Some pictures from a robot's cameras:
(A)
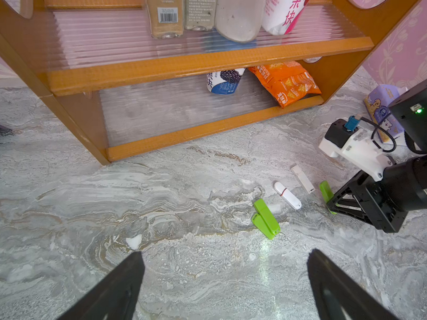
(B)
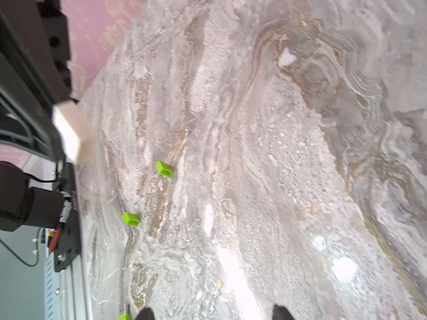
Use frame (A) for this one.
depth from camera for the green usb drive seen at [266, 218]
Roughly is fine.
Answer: 30 centimetres, roughly.
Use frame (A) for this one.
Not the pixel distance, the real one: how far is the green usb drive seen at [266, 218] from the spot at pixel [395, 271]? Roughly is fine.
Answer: I get 25 centimetres.
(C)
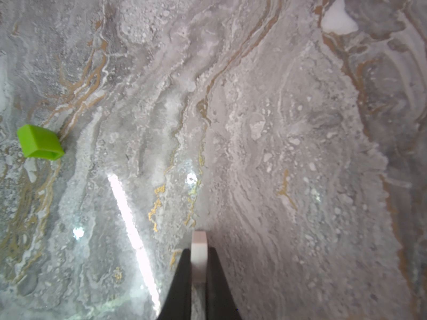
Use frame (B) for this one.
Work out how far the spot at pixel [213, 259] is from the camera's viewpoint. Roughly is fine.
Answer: 25 centimetres or so.
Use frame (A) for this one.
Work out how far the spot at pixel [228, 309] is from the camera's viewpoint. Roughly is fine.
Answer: About 25 centimetres from the camera.
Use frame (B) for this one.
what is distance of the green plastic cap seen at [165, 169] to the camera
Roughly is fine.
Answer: The camera is 32 centimetres from the green plastic cap seen at [165, 169].
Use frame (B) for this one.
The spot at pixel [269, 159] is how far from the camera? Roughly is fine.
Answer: Around 25 centimetres.
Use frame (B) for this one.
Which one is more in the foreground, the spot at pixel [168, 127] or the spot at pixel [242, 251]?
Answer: The spot at pixel [242, 251] is the nearer one.
